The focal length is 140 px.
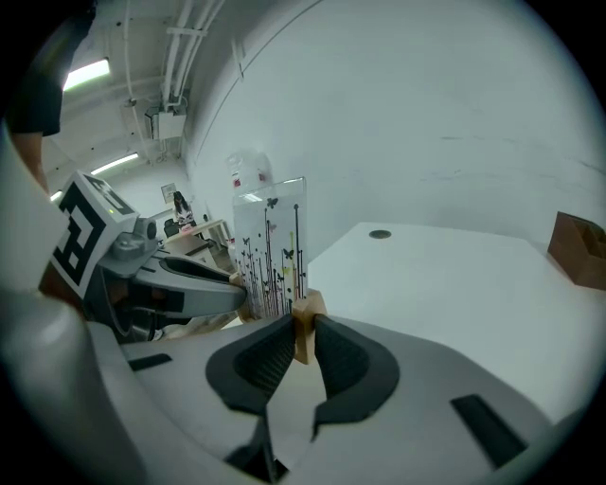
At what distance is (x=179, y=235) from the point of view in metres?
1.988

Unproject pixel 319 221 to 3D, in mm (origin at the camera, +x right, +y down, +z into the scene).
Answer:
(99, -140, 950)

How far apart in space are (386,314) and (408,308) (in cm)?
3.7

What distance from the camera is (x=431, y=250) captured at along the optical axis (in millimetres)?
281

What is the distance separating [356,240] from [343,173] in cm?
45.9

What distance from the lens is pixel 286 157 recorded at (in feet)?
2.966

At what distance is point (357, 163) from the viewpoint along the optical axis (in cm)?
63.0

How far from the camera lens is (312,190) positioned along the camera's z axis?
2.899ft

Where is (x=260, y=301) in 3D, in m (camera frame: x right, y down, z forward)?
(-0.044, 0.060, 0.134)

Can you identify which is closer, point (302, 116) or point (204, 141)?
point (302, 116)

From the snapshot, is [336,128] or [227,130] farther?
[227,130]

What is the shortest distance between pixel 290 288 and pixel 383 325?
0.157 metres

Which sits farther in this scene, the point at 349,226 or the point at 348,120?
the point at 349,226

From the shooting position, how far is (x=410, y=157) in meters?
0.465

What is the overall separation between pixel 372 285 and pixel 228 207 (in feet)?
7.359

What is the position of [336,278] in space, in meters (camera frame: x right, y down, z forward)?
(0.066, 0.075, 0.288)

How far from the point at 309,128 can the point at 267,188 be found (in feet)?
2.790

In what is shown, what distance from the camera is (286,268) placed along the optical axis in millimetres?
114

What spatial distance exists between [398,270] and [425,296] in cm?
8.0

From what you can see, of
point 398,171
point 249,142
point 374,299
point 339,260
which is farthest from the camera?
point 249,142

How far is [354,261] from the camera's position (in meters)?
0.323

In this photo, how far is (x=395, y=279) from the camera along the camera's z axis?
239 mm

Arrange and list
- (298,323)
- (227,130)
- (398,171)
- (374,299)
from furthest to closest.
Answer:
(227,130) > (398,171) > (374,299) > (298,323)
